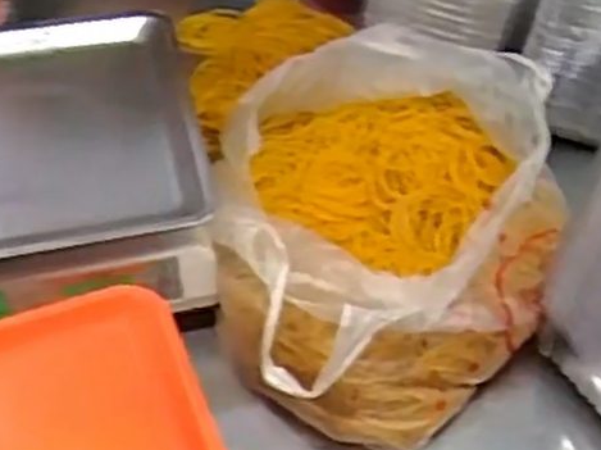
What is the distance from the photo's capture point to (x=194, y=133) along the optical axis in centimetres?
73.3

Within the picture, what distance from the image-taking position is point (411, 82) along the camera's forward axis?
769 mm

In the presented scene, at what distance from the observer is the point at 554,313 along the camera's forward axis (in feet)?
2.171

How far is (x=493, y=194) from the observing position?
70.1cm

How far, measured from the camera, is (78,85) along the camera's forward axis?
0.777 metres

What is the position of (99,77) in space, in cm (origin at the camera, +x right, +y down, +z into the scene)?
(-15.5, -11.5, 78.1)

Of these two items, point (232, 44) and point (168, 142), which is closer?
point (168, 142)

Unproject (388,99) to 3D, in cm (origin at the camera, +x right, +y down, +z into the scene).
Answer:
(7.0, -10.0, 77.1)

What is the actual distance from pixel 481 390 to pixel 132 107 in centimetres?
33.5

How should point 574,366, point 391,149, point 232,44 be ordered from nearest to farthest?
point 574,366
point 391,149
point 232,44

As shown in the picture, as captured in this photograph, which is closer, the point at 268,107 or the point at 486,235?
the point at 486,235

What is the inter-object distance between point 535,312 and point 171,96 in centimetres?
31.7

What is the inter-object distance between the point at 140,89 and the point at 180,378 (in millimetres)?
270

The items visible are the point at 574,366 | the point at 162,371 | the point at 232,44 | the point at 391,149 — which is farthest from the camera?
the point at 232,44

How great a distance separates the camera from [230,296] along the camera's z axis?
71.0 centimetres

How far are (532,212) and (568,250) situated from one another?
0.264 feet

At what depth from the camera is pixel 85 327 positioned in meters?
0.611

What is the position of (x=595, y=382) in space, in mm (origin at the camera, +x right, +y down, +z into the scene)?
(200, 108, 648)

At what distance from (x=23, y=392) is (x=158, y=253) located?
0.475 ft

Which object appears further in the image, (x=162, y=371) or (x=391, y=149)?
(x=391, y=149)

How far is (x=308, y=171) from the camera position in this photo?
75.1cm

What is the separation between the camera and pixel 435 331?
2.088 feet

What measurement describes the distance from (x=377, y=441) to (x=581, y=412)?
15.4 cm
